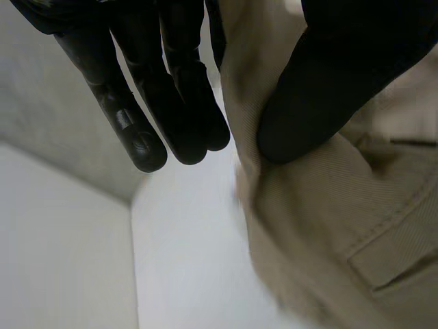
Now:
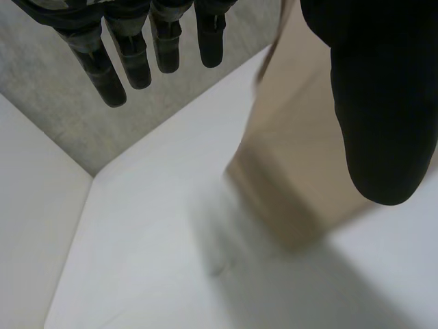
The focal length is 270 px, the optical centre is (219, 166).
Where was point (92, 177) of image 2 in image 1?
[128, 202]
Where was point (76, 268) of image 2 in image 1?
[153, 308]
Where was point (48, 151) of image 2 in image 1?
[79, 192]
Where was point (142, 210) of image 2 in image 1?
[200, 230]
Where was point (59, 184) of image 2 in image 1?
[102, 222]
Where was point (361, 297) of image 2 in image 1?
out of view
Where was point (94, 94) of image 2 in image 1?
[106, 120]
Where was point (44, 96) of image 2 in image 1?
[58, 137]
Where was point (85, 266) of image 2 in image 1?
[162, 305]
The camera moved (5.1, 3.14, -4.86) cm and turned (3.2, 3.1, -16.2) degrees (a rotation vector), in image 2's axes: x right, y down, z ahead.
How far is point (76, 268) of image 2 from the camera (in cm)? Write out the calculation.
In image 1: (153, 308)
Lens distortion: small
Without the rotation = (153, 308) rotated by (-3.2, -3.1, 16.2) degrees = (94, 303)
Disparity in y = 303 - 268 = 35 px
Pixels from centre = 303 - 166 = 137 px
Depth = (focal length * move down - pixels from centre * move ahead) / disparity = (270 * 3.14 - 137 * (-4.86)) / 35 = (847.8 - (-665.82)) / 35 = 1513.62 / 35 = 43.2 cm
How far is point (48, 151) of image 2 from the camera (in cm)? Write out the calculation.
In image 1: (79, 192)
Lens distortion: small
Without the rotation = (79, 192) rotated by (-3.2, -3.1, 16.2) degrees = (56, 164)
Disparity in y = 164 - 151 = 13 px
Pixels from centre = 164 - 166 = -2 px
Depth = (focal length * move down - pixels from centre * move ahead) / disparity = (270 * 3.14 - (-2) * (-4.86)) / 13 = (847.8 - 9.72) / 13 = 838.08 / 13 = 64.5 cm
